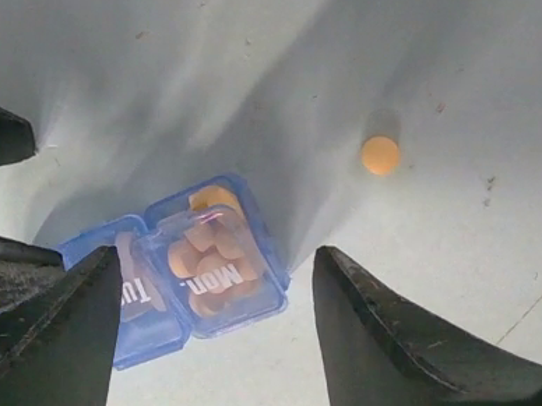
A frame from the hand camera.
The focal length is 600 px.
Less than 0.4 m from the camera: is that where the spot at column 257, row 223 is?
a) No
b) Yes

b) Yes

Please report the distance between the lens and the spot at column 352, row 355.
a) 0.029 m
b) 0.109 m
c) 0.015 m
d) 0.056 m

b) 0.109 m

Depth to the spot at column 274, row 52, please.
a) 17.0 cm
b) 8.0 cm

a) 17.0 cm

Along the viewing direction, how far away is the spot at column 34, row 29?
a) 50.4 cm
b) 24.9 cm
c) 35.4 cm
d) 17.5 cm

d) 17.5 cm

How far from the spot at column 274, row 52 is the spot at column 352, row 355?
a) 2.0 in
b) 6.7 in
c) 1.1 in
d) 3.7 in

d) 3.7 in

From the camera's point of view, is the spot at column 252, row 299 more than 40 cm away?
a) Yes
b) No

b) No

